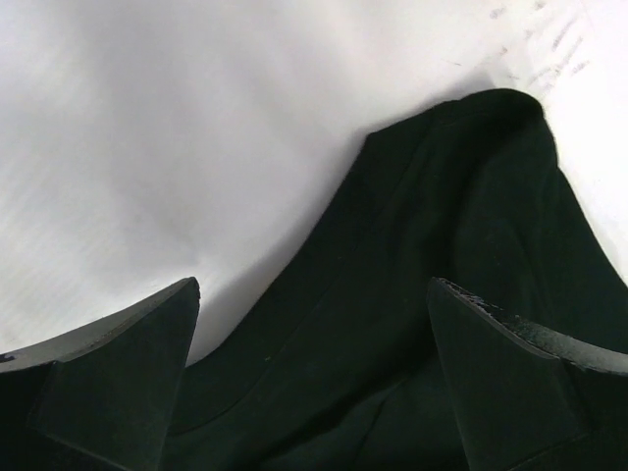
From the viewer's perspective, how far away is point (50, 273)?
0.15 meters

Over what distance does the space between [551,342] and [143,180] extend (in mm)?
141

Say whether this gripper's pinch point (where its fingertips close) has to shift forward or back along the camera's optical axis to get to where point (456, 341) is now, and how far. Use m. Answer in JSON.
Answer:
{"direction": "back", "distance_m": 0.032}

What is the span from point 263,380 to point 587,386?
0.14 m

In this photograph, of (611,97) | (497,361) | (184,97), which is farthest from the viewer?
(611,97)

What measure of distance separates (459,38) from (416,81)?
2.7cm

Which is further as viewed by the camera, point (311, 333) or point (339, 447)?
point (339, 447)

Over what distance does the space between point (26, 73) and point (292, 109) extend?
0.09 m

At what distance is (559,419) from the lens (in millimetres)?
68

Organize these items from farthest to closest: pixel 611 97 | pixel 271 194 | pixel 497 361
pixel 611 97, pixel 271 194, pixel 497 361

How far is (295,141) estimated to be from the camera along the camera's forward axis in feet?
0.52

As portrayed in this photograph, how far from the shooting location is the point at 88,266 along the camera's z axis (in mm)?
151

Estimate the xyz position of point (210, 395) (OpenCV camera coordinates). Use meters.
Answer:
(-0.048, 0.070, 0.173)

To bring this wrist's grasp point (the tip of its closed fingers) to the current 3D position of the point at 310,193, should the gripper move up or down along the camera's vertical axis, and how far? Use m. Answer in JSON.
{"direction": "up", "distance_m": 0.038}

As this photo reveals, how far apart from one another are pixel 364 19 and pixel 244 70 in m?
0.05

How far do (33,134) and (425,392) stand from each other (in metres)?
0.21

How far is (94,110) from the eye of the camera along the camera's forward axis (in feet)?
0.44

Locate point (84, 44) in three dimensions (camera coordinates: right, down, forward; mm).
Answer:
(-78, -66, 127)

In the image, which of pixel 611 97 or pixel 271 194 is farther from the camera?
pixel 611 97

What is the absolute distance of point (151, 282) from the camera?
0.16 metres

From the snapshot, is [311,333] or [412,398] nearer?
[311,333]

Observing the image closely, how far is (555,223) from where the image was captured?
20.1 cm

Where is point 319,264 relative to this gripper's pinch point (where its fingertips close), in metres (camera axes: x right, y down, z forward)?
(0.003, -0.007, 0.024)

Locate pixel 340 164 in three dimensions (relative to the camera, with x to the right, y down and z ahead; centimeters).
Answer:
(1.0, -3.3, 16.7)

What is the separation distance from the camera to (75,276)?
15.0cm

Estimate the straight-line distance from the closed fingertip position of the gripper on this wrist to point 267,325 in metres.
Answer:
0.04

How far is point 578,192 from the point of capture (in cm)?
21.5
